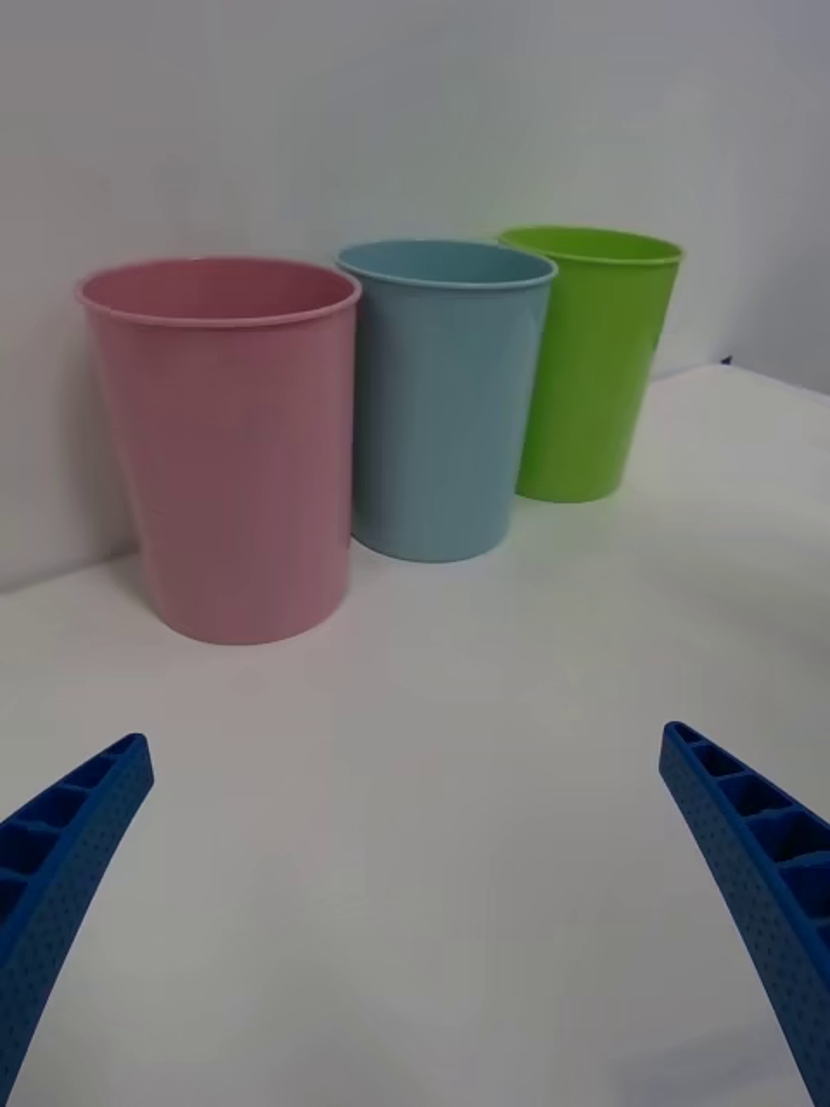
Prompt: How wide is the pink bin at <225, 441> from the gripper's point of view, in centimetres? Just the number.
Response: 14.8

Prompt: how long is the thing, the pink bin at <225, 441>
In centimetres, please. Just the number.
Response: 26.6

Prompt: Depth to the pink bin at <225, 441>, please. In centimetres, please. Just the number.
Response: 38.6

